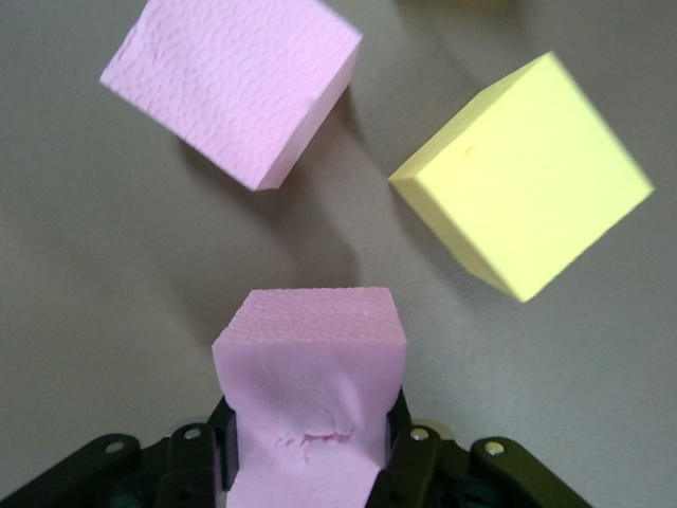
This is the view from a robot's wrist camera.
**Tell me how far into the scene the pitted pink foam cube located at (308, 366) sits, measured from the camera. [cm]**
12.3

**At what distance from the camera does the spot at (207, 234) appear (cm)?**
19.8

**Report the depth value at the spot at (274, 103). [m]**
0.131

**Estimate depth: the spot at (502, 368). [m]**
0.217

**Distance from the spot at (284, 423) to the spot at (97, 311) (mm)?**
129

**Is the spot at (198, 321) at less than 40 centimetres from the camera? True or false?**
true

